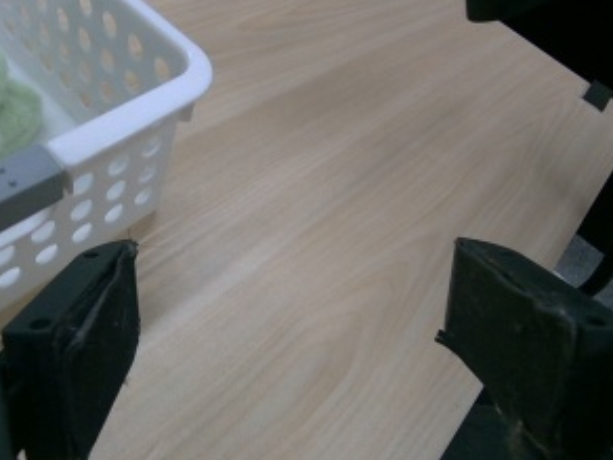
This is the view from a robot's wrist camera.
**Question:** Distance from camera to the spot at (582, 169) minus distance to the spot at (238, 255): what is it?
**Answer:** 15.3 cm.

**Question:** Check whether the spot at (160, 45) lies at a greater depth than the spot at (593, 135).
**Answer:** Nope.

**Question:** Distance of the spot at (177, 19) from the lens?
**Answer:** 30.0 cm.

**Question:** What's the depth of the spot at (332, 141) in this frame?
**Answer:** 28.2 cm.

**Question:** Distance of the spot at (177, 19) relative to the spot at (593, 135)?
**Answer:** 34.3 cm.

